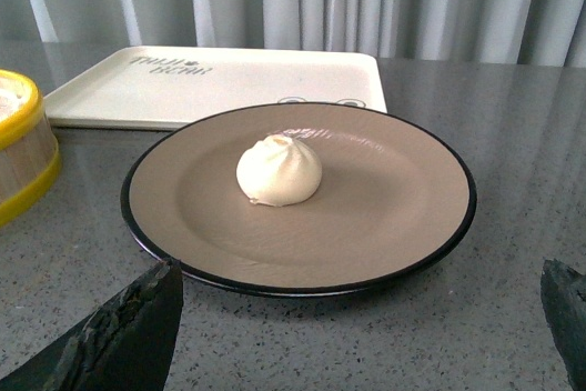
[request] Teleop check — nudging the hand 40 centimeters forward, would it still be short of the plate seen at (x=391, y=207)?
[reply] no
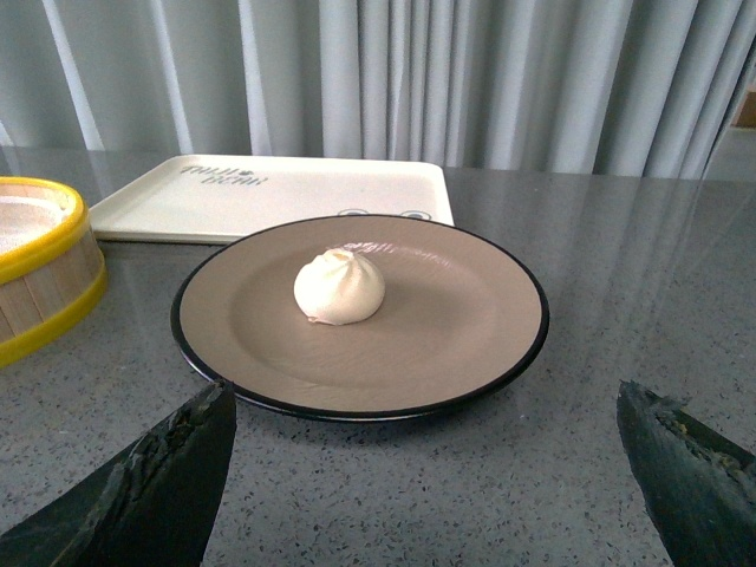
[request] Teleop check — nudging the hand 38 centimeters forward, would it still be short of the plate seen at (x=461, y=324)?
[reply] no
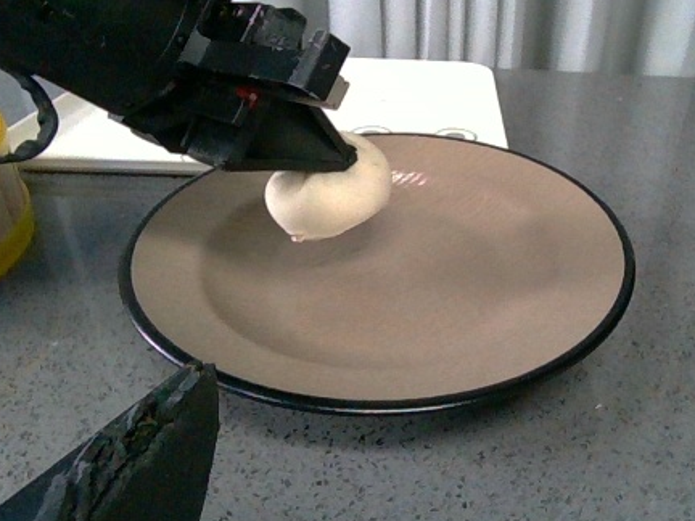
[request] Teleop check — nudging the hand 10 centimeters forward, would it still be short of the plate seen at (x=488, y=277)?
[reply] yes
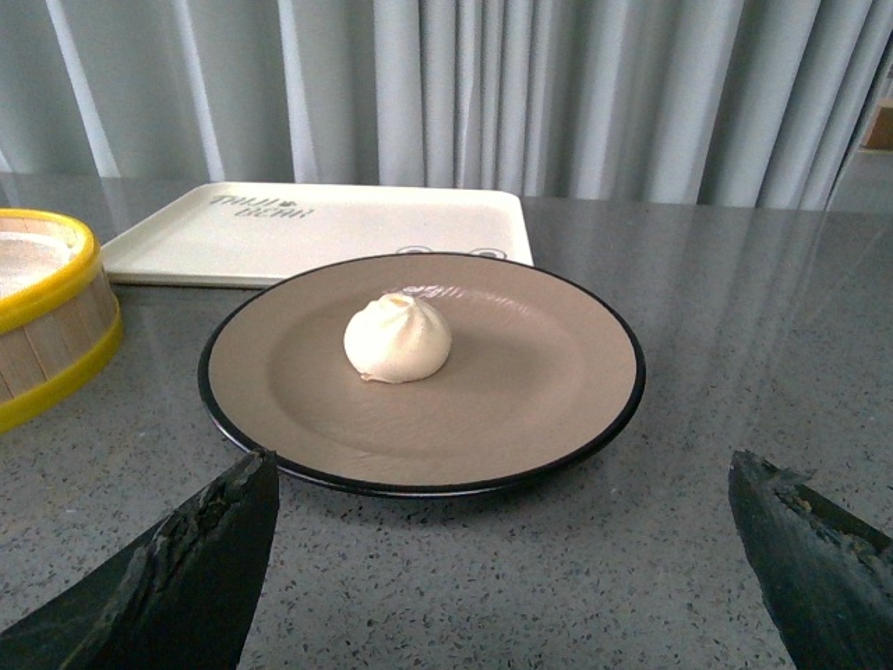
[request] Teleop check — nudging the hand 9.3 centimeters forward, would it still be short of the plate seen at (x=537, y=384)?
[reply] yes
